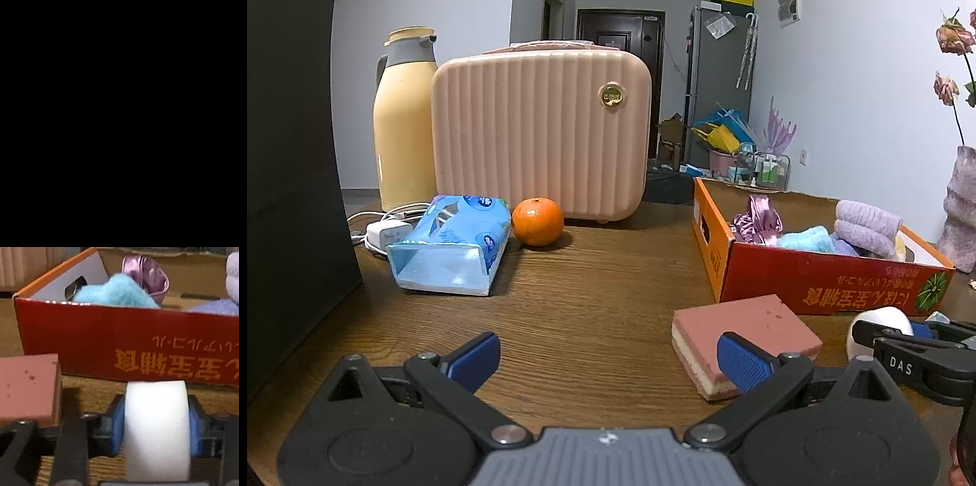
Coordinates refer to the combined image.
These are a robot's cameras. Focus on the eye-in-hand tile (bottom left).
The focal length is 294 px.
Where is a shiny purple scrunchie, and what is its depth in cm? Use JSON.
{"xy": [145, 275], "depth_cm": 35.6}
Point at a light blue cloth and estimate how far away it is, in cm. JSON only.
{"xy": [116, 291], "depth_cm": 21.4}
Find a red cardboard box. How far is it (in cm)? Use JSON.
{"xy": [194, 360], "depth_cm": 22.6}
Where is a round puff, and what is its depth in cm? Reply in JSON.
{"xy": [157, 433], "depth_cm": 11.5}
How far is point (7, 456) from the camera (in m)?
0.066
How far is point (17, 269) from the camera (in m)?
0.395
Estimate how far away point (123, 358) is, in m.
0.234
